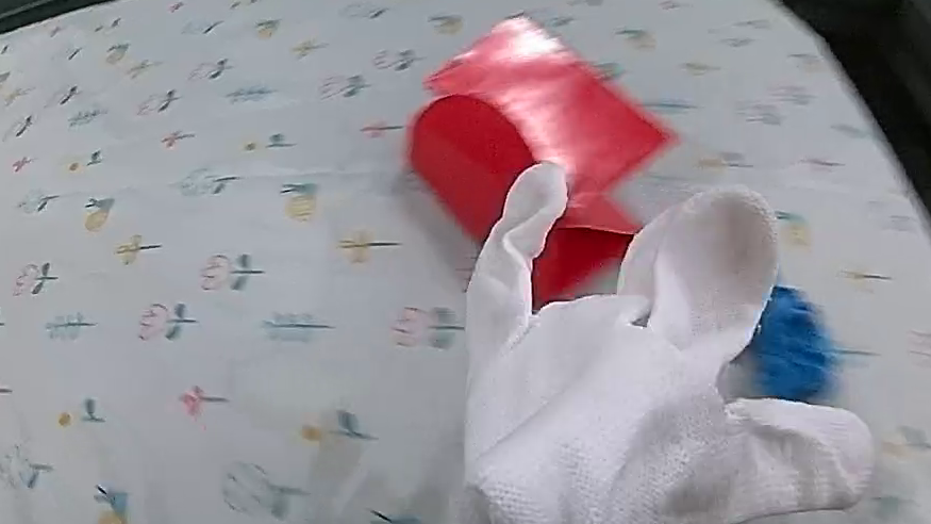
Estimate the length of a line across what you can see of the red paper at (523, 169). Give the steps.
True size ≈ 7.0 cm
Edge pixels: (465, 229), (606, 85)
Size in pixels = sqrt((606 - 465)^2 + (229 - 85)^2) = 202 px
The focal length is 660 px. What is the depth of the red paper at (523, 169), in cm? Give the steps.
Distance from the camera = focal length * true size / size in pixels = 660 * 7.0 / 202 = 22.9 cm
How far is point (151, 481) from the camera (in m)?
0.18
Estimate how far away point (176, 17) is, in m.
0.30
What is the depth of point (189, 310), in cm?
20.9
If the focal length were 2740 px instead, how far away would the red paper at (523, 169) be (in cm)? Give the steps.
Distance from the camera = focal length * true size / size in pixels = 2740 * 7.0 / 202 = 95.0 cm
